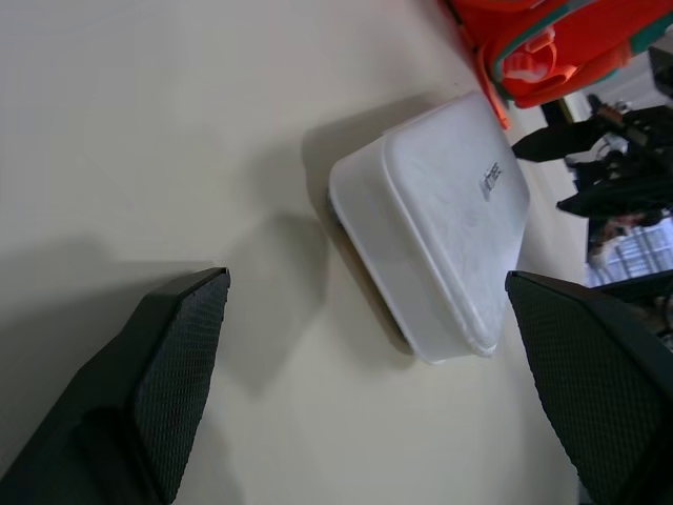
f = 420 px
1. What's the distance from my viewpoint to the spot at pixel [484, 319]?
It's 13.5 cm away.
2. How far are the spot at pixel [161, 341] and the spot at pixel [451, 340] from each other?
Best guess: 9.6 cm.
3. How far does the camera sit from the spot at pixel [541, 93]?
38.9 cm from the camera.
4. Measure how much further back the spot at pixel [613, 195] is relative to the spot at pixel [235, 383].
Around 15.9 cm deeper.
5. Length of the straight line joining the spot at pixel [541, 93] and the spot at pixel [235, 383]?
They're about 40.8 cm apart.
